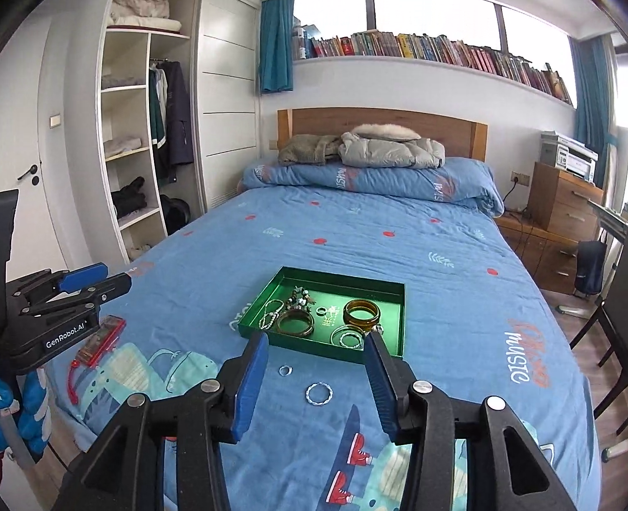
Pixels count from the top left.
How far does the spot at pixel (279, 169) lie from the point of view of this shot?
1.49 m.
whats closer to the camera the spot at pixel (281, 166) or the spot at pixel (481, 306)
The spot at pixel (481, 306).
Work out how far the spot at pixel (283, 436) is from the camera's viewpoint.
0.29 m.
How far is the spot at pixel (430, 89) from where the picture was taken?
1.40 m.
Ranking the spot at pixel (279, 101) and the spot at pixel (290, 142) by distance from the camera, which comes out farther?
The spot at pixel (279, 101).
